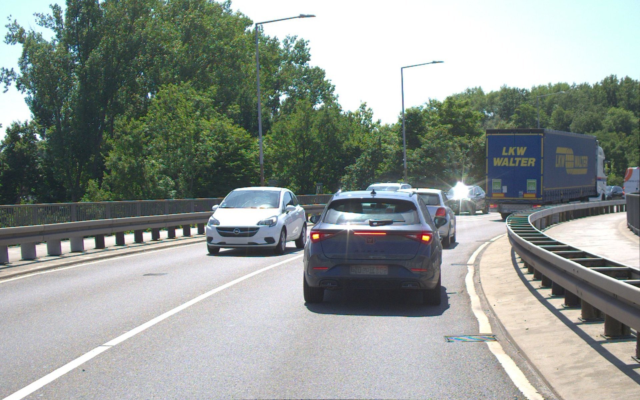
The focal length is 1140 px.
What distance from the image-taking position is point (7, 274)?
18618mm

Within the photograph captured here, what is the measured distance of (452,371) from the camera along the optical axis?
9.33 metres

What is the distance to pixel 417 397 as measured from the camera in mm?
8208

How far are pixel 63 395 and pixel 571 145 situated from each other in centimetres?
4696

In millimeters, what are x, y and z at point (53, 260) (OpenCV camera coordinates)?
(-5003, 1210, 21584)

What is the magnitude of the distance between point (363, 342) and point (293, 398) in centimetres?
296

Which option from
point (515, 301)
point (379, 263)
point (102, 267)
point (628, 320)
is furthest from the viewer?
point (102, 267)

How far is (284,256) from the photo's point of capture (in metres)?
24.2

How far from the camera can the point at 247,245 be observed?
24872 millimetres

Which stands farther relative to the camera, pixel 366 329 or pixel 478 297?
pixel 478 297

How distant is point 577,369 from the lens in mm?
8868

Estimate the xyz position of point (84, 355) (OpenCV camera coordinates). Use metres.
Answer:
(-2.07, 1.40, 10.10)

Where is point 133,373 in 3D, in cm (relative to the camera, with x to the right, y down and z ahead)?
(-147, 141, 915)

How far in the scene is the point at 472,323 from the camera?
12.5 metres

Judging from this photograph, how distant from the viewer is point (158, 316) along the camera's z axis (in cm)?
1308

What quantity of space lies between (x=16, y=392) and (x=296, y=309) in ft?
20.0

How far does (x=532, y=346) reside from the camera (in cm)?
1020

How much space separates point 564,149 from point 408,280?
39.5m

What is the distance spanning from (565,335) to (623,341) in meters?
0.93

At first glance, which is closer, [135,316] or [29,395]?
[29,395]

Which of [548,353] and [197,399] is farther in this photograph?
[548,353]

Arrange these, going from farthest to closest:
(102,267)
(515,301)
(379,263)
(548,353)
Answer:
(102,267)
(515,301)
(379,263)
(548,353)

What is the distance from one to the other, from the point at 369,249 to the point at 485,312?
1658mm
